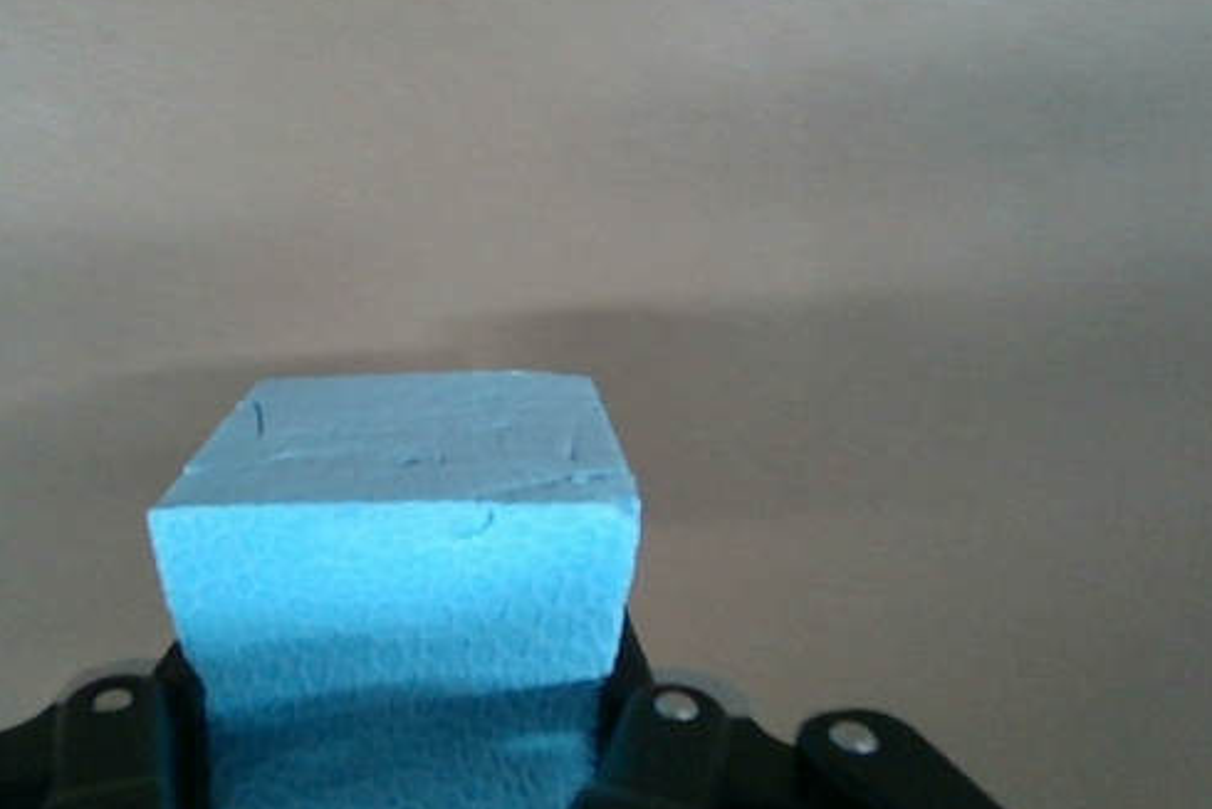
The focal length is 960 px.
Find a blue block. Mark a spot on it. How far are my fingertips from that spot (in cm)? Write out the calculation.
Where the fingertips would meet: pixel (420, 655), depth ≈ 16.4 cm
Blue block: pixel (399, 555), depth ≈ 11.9 cm
Forward = object depth - fingertip depth = 11.9 - 16.4 = -4.5 cm
Right of the fingertips ≈ 0.0 cm
Down from the fingertips ≈ -3.0 cm
Straight-line distance = √(forward² + right² + down²) = √((-4.5)² + 0.0² + (-3.0)²) = 5.4 cm
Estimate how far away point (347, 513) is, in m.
0.12
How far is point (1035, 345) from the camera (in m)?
0.24
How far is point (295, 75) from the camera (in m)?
0.23
